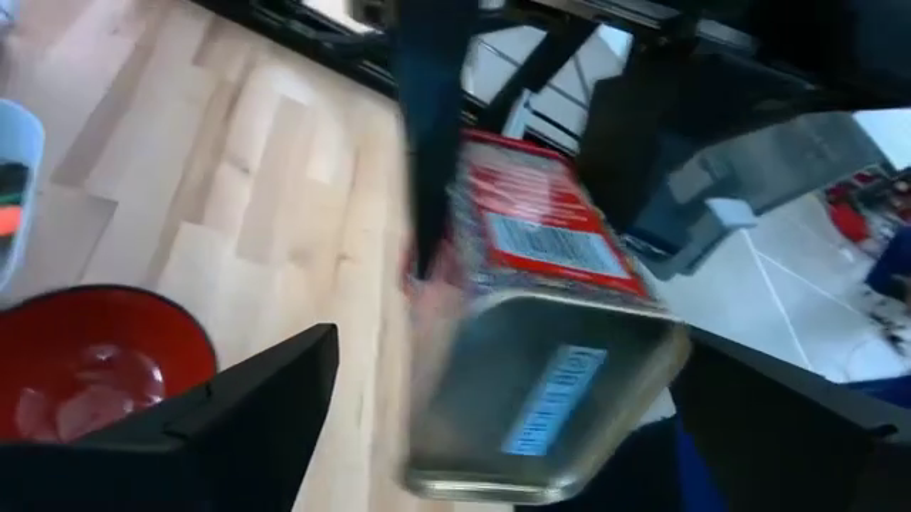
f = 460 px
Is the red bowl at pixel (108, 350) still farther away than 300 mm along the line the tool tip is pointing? no
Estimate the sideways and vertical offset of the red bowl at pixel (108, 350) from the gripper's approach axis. left: 219 mm; down: 88 mm
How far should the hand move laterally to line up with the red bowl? left: 219 mm
